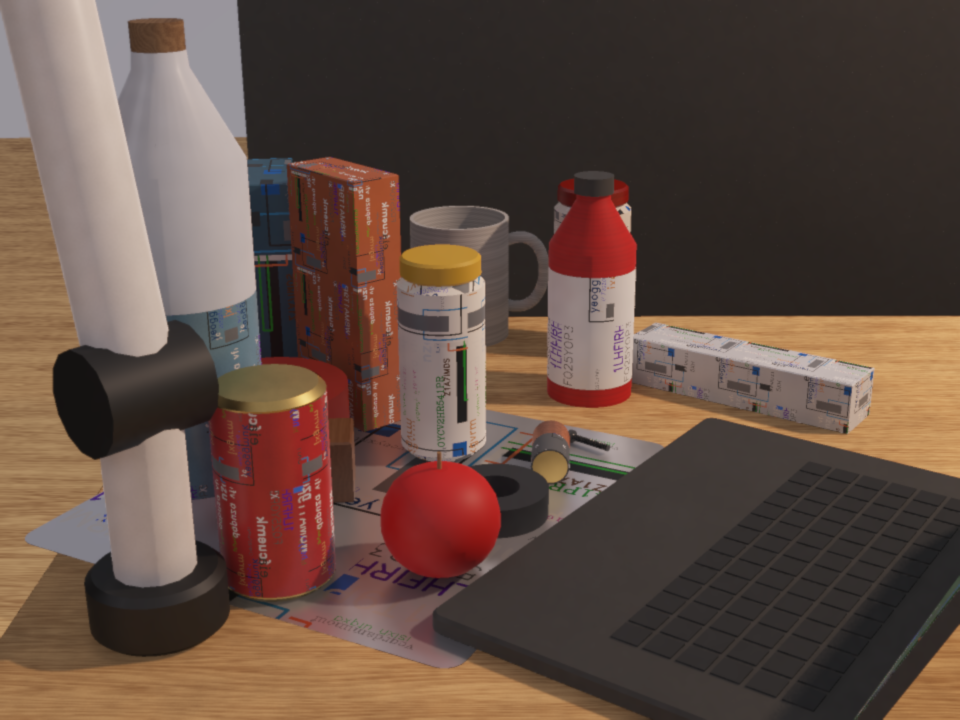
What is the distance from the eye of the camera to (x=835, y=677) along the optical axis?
630mm

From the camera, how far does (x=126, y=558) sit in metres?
0.669

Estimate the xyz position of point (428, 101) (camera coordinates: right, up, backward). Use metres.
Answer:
(-0.056, 0.281, -1.391)

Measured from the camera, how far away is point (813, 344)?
44.24 inches

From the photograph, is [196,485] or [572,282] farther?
[572,282]

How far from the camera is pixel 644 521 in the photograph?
78.8 cm

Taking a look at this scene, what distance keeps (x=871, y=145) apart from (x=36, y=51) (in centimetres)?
102.2

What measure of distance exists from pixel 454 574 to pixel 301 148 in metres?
0.786

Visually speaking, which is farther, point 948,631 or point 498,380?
point 498,380

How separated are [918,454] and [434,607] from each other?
391 mm

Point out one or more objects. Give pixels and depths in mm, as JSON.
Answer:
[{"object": "bottle", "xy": [591, 299], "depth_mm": 960}, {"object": "can", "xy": [273, 481], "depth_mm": 695}]

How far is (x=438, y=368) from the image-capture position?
0.868 m

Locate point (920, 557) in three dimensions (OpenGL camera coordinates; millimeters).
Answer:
(255, -114, -741)

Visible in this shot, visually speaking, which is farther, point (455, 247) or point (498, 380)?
point (498, 380)

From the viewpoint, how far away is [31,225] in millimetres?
4022

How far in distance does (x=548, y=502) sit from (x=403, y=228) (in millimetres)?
680

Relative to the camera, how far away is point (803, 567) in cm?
73.1

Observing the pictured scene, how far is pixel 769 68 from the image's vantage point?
137.2cm
